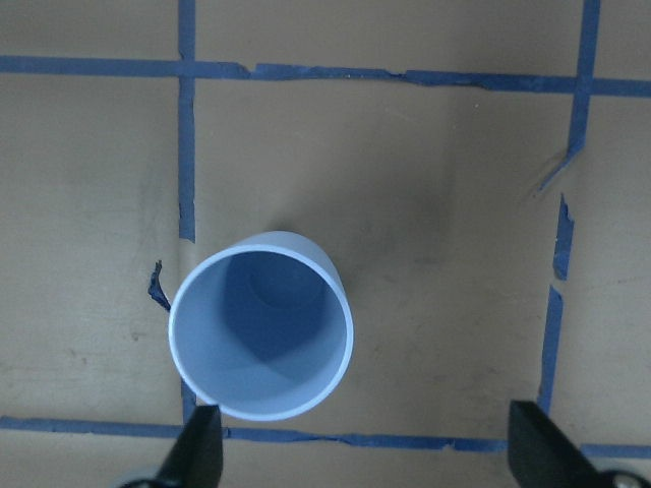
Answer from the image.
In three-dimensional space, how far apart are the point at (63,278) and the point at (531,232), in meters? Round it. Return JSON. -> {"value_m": 0.30}
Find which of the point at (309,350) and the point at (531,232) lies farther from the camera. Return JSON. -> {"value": "point at (531,232)"}
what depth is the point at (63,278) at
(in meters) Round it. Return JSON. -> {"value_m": 0.30}
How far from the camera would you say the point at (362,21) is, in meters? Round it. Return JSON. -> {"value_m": 0.27}
